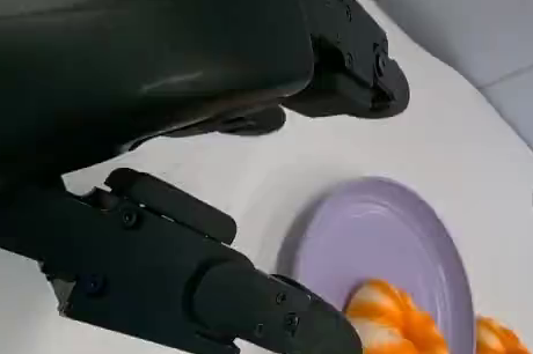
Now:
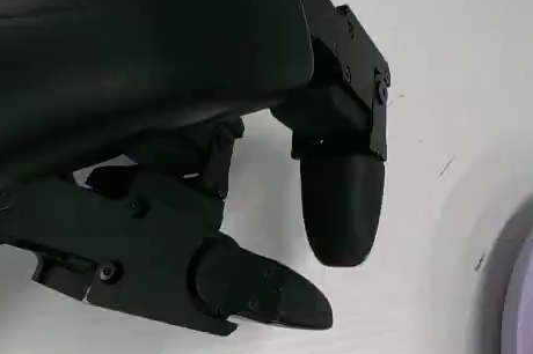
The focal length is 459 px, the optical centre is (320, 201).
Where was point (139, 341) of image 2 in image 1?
out of view
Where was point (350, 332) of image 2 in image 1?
out of view
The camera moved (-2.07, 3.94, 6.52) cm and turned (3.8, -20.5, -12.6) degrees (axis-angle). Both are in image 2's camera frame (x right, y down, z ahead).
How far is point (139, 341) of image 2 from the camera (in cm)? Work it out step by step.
Match in image 1: out of view, so can't triangulate
Depth by eye ≈ 16.1 cm
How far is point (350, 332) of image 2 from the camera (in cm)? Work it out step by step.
Match in image 1: out of view, so can't triangulate
Depth by eye ≈ 19.3 cm
